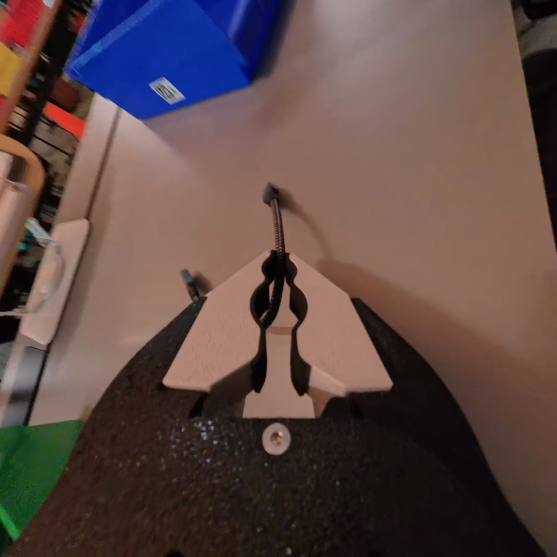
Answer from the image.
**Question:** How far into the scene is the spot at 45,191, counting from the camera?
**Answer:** It's 157.6 centimeters away.

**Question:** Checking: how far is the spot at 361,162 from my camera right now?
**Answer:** Estimated at 18.7 centimeters.

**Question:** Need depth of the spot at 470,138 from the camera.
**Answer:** 15.2 centimeters or so.

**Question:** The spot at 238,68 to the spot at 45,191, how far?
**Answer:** That's roughly 204.4 centimeters.

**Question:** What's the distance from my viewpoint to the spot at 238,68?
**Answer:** That's 26.2 centimeters.

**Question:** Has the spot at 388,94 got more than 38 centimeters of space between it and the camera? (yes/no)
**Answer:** No

